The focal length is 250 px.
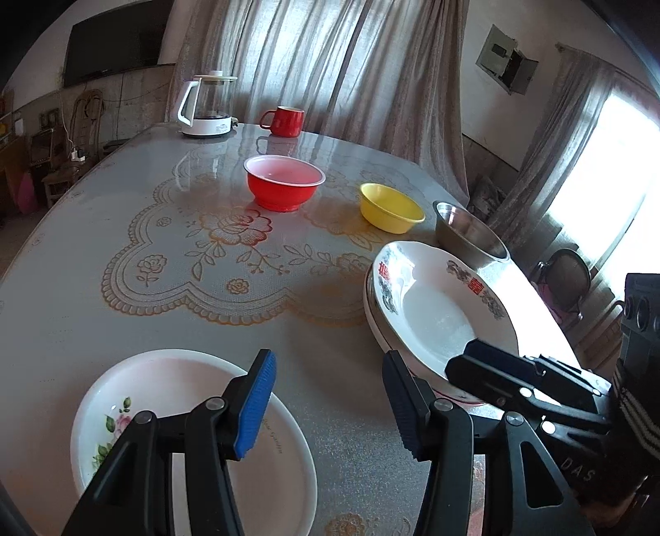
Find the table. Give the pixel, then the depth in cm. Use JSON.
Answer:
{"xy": [124, 313], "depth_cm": 16.8}

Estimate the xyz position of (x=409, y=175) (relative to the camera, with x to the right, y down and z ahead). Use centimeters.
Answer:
(25.6, -35.1, 70.9)

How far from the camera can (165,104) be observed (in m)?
1.193

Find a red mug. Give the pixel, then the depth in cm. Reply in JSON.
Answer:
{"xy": [287, 121], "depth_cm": 59.0}

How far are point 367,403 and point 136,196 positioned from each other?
1.313 ft

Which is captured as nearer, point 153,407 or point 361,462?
point 153,407

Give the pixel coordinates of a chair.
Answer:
(569,280)

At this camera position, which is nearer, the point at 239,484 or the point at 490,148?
the point at 239,484

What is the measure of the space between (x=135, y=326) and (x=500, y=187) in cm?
303.7

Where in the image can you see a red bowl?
(285, 182)

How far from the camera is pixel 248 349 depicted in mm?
190

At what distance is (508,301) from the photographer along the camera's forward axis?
0.374m

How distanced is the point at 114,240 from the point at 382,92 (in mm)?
1864

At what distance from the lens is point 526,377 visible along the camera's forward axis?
0.101 meters

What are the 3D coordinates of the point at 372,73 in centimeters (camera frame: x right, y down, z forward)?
(31.4, -150.7, 128.3)

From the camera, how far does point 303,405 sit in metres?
0.172

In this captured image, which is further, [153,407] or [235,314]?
[235,314]

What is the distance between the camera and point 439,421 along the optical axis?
0.223ft

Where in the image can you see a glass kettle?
(206,105)

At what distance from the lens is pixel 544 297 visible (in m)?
1.430

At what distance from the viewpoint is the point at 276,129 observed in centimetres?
61.0

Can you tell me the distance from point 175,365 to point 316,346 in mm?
116
